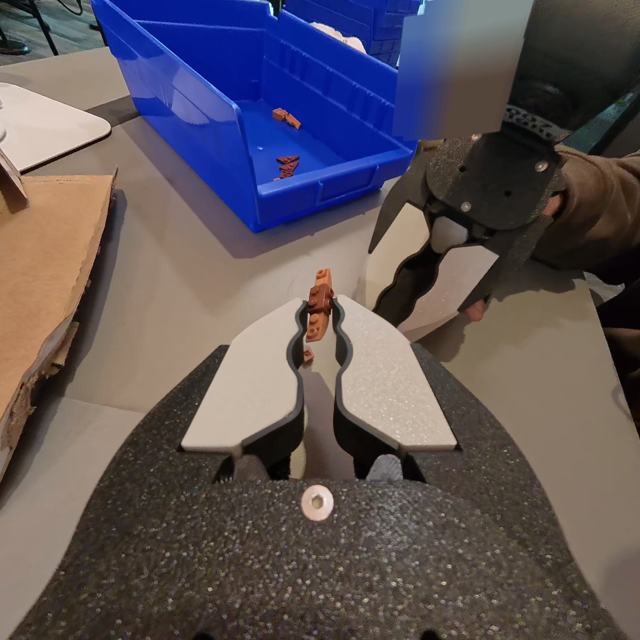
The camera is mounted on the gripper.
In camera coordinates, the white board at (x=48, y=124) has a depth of 282 millimeters.
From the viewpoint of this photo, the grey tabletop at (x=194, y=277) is 213 millimeters away.
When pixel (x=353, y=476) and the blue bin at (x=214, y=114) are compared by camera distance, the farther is the blue bin at (x=214, y=114).
